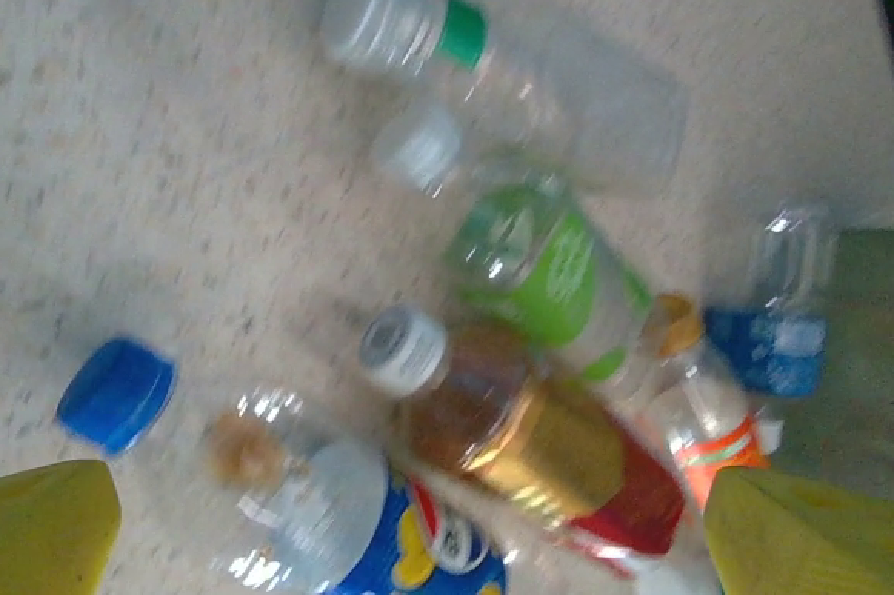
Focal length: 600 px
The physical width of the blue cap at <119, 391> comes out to one inch.
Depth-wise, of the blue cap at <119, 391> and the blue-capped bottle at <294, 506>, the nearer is the blue cap.
